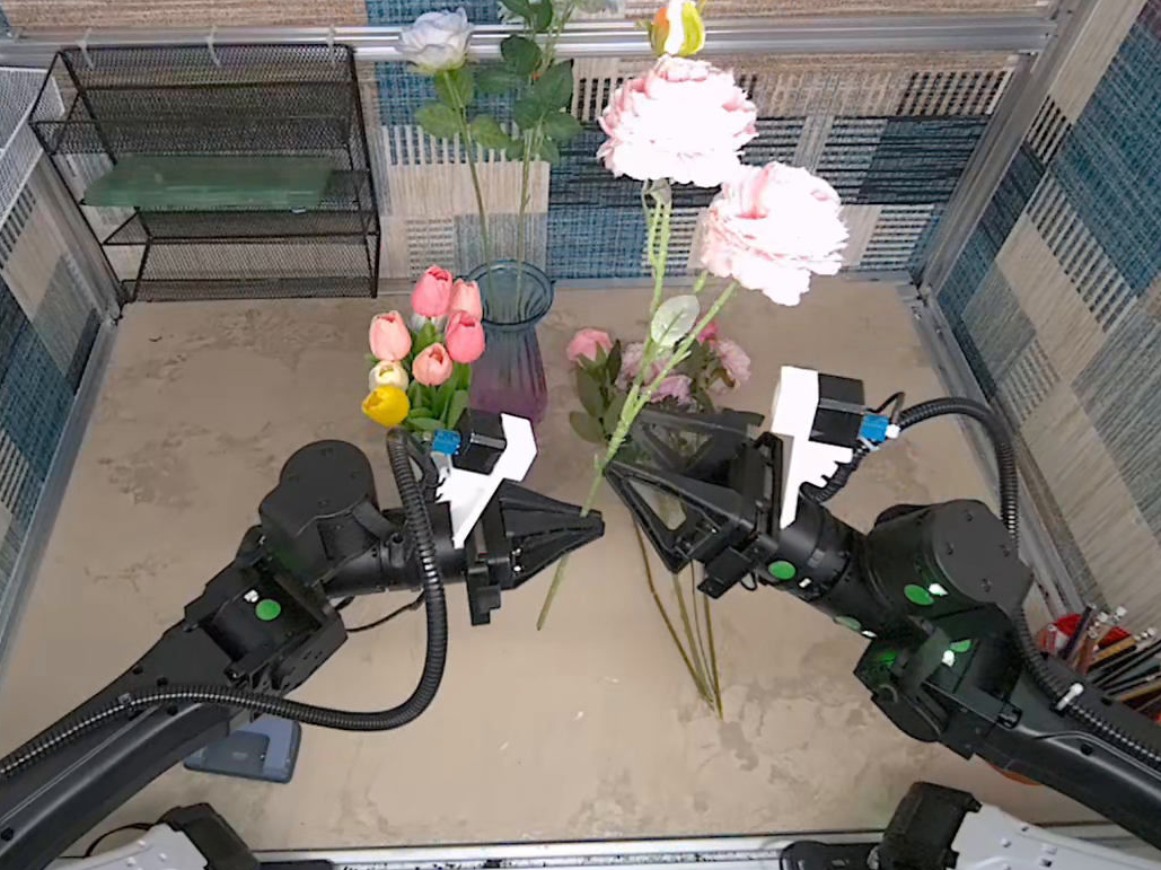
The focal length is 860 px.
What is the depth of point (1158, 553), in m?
0.86
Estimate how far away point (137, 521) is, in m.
1.02
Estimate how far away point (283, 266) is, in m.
1.25
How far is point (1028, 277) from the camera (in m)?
1.05
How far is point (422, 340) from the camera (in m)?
0.77
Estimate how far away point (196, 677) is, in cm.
50.4
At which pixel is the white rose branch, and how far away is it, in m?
(510, 86), 0.898 m
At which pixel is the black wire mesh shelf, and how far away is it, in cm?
(200, 168), 107.8 cm
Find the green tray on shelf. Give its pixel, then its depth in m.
(168, 181), 0.994 m
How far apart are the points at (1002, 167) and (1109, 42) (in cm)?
20.7
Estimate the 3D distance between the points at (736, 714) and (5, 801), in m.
0.66
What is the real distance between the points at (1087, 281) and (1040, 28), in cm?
28.8
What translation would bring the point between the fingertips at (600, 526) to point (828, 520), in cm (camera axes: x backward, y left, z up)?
7.9, -13.2, 1.8
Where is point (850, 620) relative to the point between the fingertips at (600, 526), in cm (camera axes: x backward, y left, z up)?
7.8, -14.5, -4.4
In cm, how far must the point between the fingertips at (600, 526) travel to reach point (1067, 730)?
29.3
